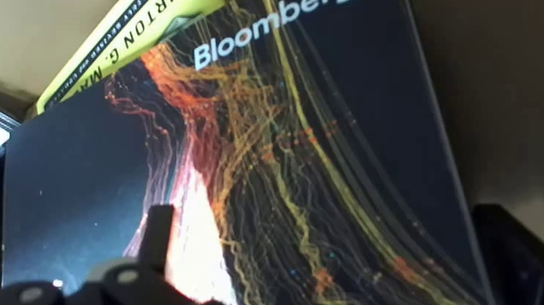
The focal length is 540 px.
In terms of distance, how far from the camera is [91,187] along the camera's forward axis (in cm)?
23.6

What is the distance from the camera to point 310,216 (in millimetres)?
174

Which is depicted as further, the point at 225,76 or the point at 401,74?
the point at 225,76

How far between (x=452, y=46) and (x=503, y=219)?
0.11 m

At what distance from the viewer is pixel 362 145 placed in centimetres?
17.1

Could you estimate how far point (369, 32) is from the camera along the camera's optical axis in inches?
7.07

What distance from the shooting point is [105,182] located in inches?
9.15

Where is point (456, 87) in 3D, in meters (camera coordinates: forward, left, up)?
(0.230, -0.075, 0.026)

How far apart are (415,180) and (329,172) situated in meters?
0.03

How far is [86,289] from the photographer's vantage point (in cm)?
11.3

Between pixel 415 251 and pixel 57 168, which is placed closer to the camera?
pixel 415 251

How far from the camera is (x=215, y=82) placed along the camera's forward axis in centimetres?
21.2

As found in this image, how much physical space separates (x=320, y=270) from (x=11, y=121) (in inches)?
13.31

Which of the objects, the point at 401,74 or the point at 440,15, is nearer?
the point at 401,74

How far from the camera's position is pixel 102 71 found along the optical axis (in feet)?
0.93

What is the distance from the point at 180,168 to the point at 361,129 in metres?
0.08

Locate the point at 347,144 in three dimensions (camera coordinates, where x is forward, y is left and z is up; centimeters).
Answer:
(17.3, -2.3, 0.2)
